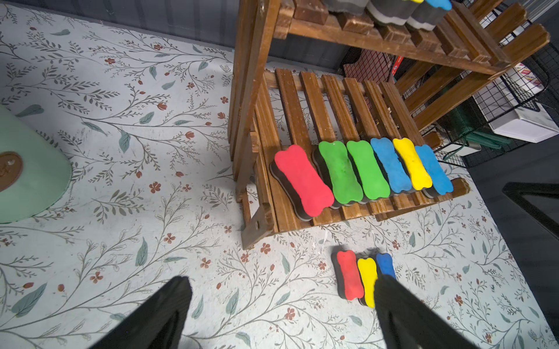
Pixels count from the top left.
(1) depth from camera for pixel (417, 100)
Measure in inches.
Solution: Roughly 12.4in.
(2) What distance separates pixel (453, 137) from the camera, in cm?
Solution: Roughly 47.5cm.
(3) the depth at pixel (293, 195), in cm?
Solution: Roughly 19.2cm.
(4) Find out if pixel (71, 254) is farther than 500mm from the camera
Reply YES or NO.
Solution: NO.
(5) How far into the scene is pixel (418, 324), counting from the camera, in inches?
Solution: Roughly 2.6in.
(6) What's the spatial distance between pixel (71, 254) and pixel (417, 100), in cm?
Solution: Roughly 53.1cm.
